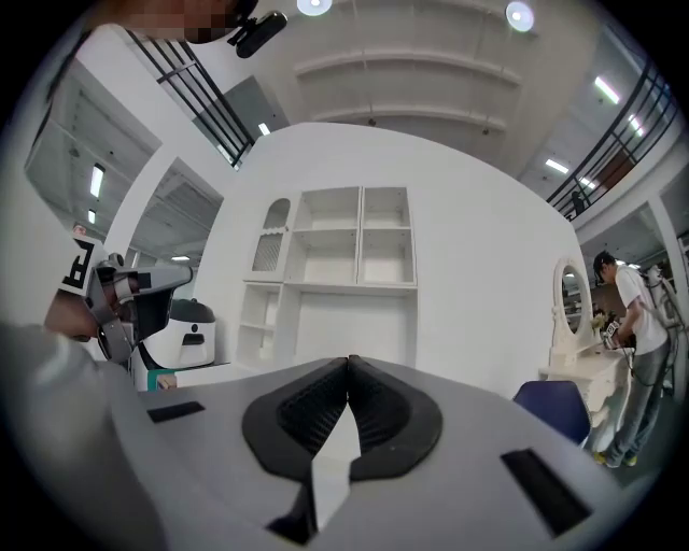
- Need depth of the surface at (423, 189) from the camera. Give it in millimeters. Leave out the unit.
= 1112
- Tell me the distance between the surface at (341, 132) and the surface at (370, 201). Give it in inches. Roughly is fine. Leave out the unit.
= 52
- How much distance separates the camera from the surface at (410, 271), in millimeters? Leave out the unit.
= 787
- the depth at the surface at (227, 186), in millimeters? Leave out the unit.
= 1651
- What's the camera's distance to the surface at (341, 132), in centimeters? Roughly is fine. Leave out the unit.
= 155
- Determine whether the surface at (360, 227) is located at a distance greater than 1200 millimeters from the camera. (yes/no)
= no
